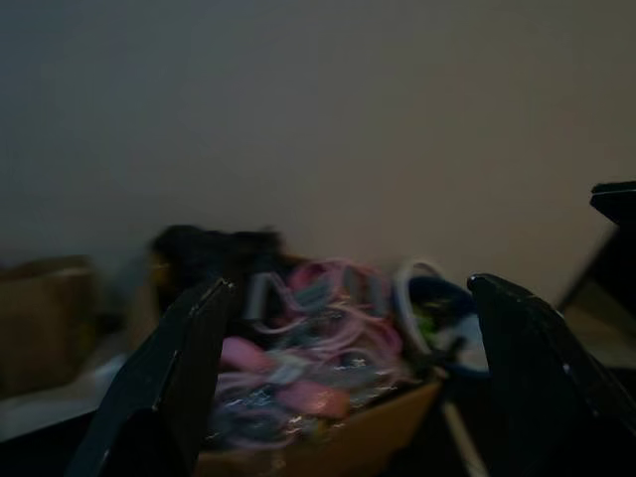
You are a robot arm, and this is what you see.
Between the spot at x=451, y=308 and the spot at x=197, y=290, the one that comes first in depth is the spot at x=197, y=290.
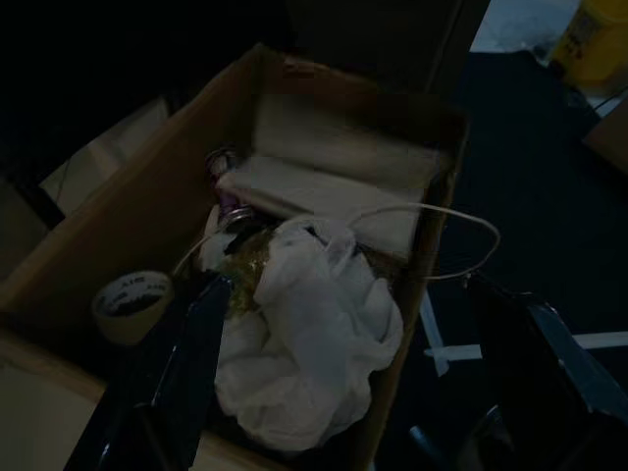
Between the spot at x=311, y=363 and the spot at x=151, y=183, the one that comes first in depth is the spot at x=311, y=363.
